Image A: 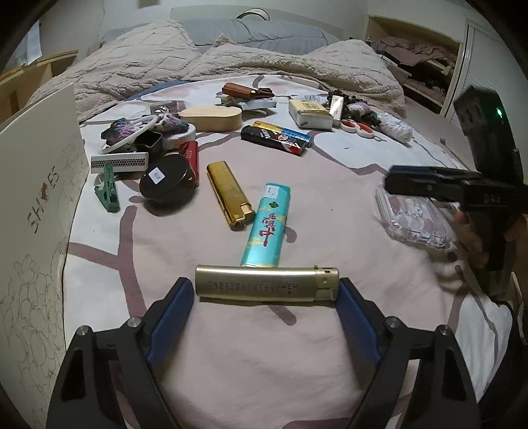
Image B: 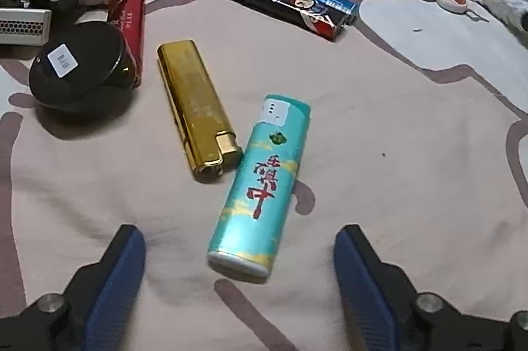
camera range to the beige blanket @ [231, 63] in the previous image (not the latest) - 39.9 cm
